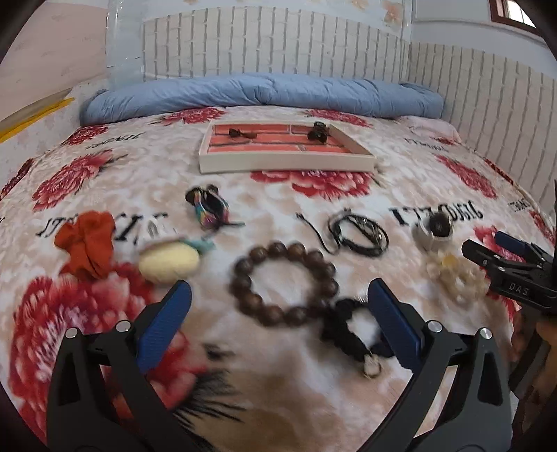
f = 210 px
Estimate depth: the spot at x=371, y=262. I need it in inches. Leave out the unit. 8.3
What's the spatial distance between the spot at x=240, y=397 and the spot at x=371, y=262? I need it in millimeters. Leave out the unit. 178
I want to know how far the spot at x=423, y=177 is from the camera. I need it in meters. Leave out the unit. 0.411
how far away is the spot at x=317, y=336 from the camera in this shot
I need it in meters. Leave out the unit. 0.147
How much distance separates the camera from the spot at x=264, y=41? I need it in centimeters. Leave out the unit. 96.8
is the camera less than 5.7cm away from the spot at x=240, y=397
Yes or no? No
